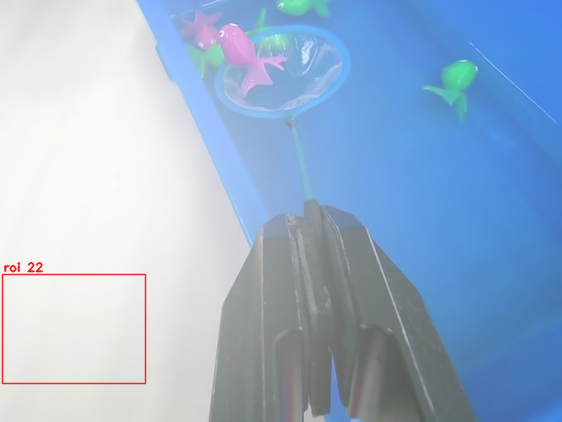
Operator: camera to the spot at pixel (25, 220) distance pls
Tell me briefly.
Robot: The depth is 22.5 cm.
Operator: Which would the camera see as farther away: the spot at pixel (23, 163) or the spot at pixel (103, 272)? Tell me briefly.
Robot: Looks like the spot at pixel (23, 163).
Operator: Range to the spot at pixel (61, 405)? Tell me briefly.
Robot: That's 17.3 cm.
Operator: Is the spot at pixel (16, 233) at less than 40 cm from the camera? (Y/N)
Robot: Y
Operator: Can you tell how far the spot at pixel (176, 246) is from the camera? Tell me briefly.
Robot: About 20.9 cm.
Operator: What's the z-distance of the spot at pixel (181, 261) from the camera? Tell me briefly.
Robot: The depth is 20.4 cm.
